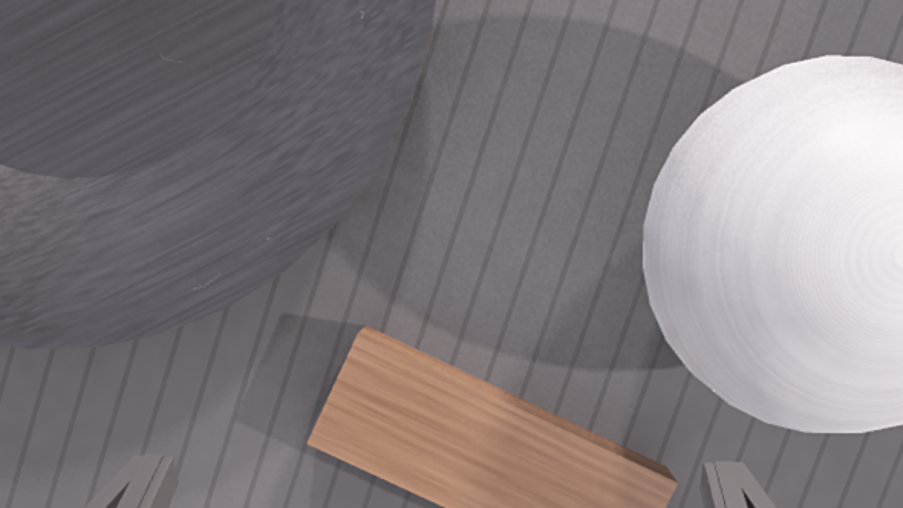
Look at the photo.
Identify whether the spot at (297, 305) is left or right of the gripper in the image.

left

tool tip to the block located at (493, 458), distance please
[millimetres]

68

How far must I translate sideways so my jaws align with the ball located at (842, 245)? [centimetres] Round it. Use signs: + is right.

6

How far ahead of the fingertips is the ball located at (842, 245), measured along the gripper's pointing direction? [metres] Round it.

0.03

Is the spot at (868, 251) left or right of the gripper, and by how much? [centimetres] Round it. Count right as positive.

6

